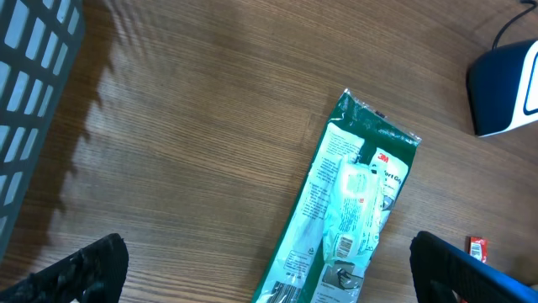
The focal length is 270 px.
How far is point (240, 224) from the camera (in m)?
0.31
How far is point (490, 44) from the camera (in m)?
0.41
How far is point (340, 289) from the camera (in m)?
0.33
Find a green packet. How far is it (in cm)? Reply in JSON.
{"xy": [303, 279], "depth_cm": 31.5}
